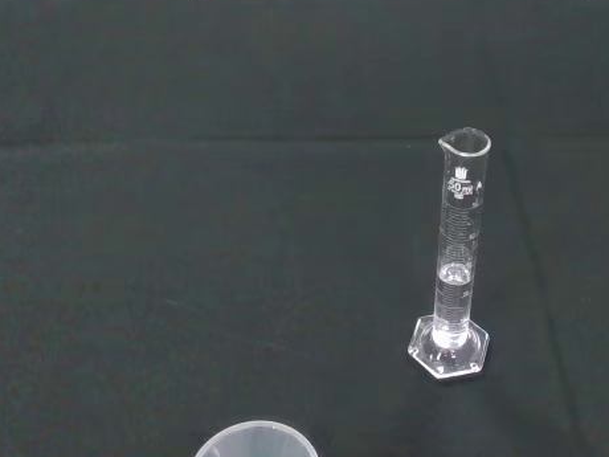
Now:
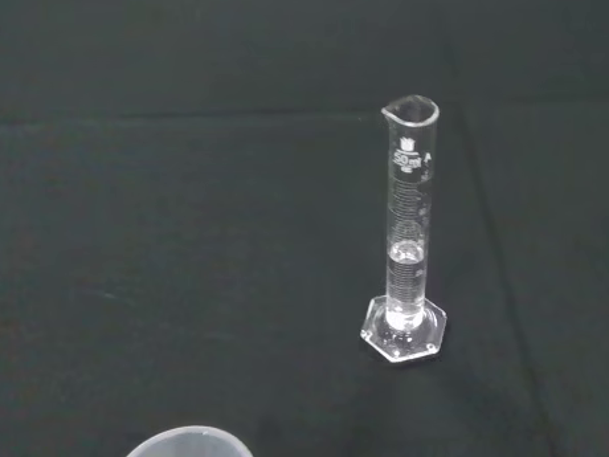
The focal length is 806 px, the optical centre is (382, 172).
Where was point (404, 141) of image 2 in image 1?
[458, 169]
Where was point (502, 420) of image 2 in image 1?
[541, 437]
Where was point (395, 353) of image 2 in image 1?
[439, 369]
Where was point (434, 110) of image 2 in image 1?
[487, 142]
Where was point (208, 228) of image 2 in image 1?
[267, 245]
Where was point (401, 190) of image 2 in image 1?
[453, 215]
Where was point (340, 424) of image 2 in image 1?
[388, 433]
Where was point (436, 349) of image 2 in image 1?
[478, 367]
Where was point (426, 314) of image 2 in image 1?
[470, 334]
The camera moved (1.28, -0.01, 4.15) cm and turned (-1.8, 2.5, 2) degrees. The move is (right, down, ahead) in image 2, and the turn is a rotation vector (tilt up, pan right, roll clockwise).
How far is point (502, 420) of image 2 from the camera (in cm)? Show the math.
In image 1: (541, 437)
Lens distortion: small
Without the rotation = (541, 437) rotated by (1.8, -2.5, -2) degrees = (512, 402)
Disparity in y = 402 - 420 = -18 px
Pixels from centre = 402 - 172 = 230 px
Depth = (focal length · move down - pixels from centre · move ahead) / disparity = (806 · (-0.01) - 230 · 4.15) / (-18) = (-8.06 - 954.5) / (-18) = -962.56 / (-18) = 53.5 cm
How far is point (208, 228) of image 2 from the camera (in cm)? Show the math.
In image 1: (267, 245)
Lens distortion: small
Without the rotation = (267, 245) rotated by (1.8, -2.5, -2) degrees = (233, 225)
Disparity in x = 233 - 208 = 25 px
Pixels from centre = 233 - 382 = -149 px
Depth = (focal length · move right - pixels from centre · move ahead) / disparity = (806 · 1.28 - (-149) · 4.15) / 25 = (1031.68 - (-618.35)) / 25 = 1650.03 / 25 = 66.0 cm
